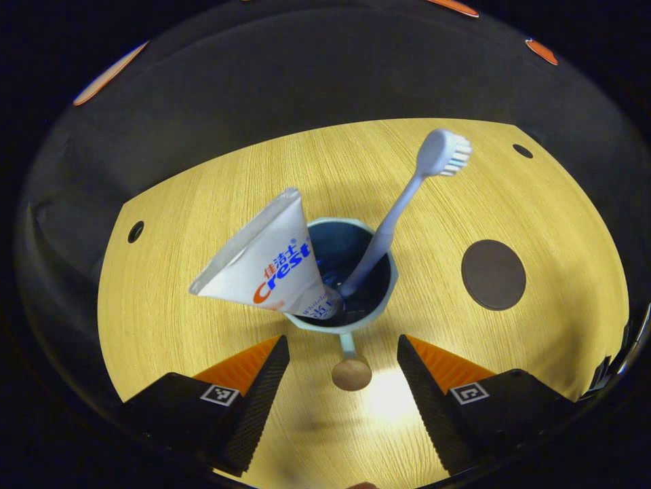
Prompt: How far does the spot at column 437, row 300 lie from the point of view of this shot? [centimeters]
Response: Roughly 21.2 centimeters from the viewpoint.

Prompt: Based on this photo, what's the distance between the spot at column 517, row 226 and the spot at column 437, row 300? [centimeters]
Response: I get 20.0 centimeters.

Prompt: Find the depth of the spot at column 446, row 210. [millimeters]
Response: Roughly 266 millimeters from the viewpoint.

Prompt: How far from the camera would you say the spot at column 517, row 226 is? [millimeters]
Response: About 236 millimeters.

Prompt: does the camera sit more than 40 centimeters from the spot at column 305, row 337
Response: No

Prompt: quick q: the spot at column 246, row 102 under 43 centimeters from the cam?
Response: Yes

